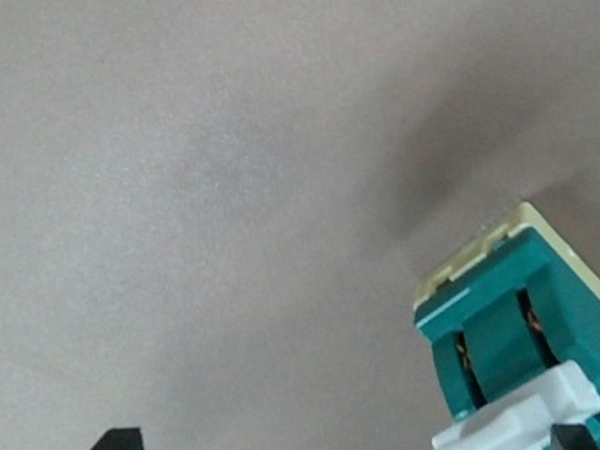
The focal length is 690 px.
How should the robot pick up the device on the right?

Grip its solid plastic body firmly by the sides and keep the fingertips out of the slots.

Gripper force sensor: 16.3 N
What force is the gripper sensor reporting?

The gripper force sensor reads 16.3 N.

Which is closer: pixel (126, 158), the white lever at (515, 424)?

the white lever at (515, 424)

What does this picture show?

A teal plastic device with a cream base and a white part sits at the lower right of a plain greyish surface, with dark gripper tips at the bottom edge.

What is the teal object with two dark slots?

A plastic electrical-looking device

